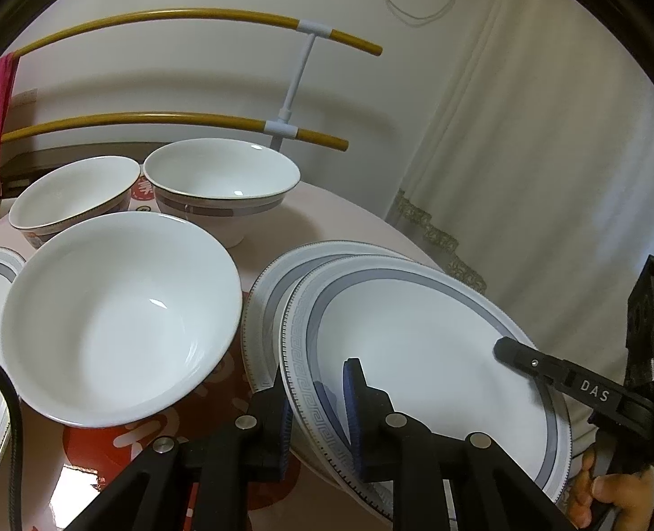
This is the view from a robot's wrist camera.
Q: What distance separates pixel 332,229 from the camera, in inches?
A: 9.2 in
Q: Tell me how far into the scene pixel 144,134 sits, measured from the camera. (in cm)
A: 104.2 cm
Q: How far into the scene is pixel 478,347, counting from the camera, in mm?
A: 140 mm
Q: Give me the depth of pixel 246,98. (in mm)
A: 1098 mm
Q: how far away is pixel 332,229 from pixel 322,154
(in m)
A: 1.272 m
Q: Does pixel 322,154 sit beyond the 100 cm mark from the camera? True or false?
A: True
